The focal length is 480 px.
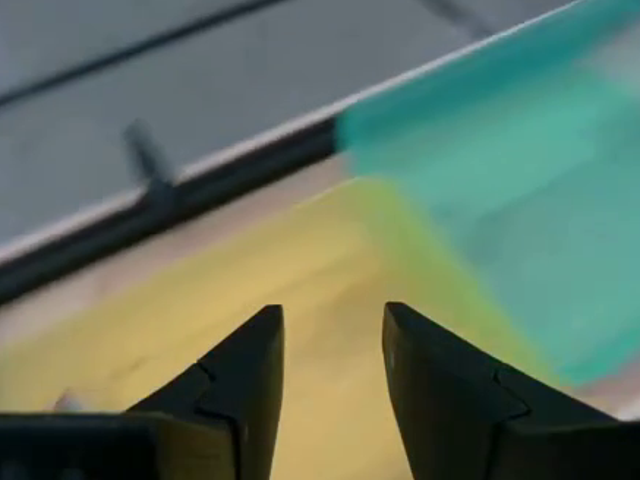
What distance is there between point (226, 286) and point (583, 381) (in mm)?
212

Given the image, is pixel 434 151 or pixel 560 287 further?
pixel 434 151

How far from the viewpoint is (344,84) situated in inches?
61.17

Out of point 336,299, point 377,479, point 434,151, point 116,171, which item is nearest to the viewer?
point 377,479

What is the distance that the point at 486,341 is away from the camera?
10.94 inches

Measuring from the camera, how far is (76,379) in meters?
0.261

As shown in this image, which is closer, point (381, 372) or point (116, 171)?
point (381, 372)

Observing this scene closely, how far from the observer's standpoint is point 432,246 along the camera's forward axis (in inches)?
12.23

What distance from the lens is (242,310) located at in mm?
285

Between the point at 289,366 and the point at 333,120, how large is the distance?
18.0cm

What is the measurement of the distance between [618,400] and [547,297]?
2.56 inches

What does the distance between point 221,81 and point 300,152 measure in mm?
1362

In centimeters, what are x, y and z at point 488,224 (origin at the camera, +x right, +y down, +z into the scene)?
(11.1, -1.0, 32.0)

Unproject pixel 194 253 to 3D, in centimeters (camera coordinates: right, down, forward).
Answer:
(-8.2, 0.9, 30.4)

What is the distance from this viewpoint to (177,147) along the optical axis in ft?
4.669

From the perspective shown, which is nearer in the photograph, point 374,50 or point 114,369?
point 114,369

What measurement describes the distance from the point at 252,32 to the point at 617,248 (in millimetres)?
1636

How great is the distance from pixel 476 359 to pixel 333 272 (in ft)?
0.732

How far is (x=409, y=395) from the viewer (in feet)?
0.288

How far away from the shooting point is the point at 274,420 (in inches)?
3.52

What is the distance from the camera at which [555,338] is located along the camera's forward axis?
0.922 feet

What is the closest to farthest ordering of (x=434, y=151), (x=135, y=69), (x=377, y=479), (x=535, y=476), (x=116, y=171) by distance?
(x=535, y=476)
(x=377, y=479)
(x=434, y=151)
(x=116, y=171)
(x=135, y=69)

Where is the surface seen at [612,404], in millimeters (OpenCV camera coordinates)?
(158, 89, 262)
